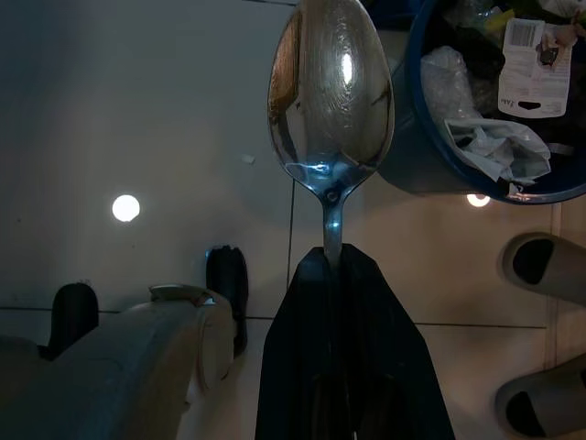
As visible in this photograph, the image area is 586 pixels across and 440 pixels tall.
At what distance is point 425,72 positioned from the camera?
1.235 feet

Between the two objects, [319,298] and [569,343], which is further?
[569,343]

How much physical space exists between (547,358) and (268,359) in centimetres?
79.1

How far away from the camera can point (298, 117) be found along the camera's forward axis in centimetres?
12.0

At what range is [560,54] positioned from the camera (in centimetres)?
39.3

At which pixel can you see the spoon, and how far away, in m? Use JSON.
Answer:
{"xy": [331, 91], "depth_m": 0.117}

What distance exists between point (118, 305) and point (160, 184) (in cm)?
20.9

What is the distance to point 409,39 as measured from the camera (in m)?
0.37

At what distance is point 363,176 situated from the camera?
119 millimetres

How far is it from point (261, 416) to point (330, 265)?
0.139 feet

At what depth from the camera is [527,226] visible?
0.67 m

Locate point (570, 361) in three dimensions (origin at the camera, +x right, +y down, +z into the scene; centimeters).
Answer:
(49.6, 26.3, 66.4)

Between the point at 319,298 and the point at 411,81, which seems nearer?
the point at 319,298

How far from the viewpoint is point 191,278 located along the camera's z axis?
2.027 feet

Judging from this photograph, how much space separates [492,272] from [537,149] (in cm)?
35.2

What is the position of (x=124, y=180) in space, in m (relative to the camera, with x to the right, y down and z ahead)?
(-0.279, -0.057, 0.611)

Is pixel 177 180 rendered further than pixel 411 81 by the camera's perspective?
Yes

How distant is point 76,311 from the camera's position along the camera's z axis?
582 millimetres
